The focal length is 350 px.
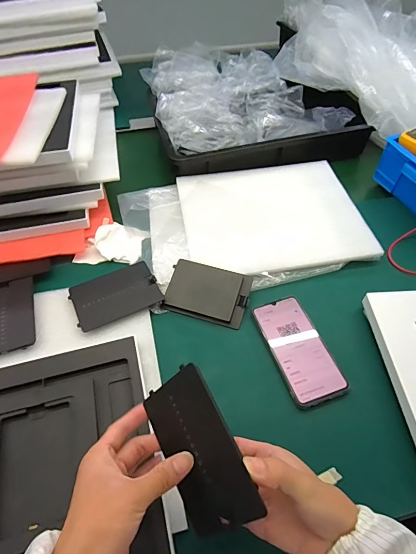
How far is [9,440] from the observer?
38.1 cm

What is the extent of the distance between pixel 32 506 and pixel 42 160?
1.391ft

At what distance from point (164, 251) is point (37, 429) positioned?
0.300m

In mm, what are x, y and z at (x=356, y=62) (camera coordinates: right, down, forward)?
(292, -423, 698)

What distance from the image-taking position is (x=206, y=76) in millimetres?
748

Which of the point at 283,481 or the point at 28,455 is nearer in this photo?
the point at 283,481

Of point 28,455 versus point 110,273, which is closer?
point 28,455

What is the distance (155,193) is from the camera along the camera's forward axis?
2.174 ft

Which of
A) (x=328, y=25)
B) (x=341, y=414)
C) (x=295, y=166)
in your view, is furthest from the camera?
(x=328, y=25)

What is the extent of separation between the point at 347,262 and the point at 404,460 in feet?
0.909

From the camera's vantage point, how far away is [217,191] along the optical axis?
649 mm

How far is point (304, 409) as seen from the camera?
42.1 centimetres

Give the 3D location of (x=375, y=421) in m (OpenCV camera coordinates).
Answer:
(0.193, 0.167, 0.409)

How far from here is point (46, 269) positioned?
54.7 cm

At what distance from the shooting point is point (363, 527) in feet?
0.870

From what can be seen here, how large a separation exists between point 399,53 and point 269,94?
0.859 ft

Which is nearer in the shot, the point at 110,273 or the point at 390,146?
the point at 110,273

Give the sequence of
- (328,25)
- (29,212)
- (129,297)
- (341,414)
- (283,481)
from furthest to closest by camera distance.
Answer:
(328,25)
(29,212)
(129,297)
(341,414)
(283,481)

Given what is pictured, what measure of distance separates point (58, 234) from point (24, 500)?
14.74 inches

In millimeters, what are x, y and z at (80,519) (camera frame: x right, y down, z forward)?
(-87, 165, 241)

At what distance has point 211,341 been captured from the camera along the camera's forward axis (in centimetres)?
48.7

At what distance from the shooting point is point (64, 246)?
0.574m

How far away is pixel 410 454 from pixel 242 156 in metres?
0.537
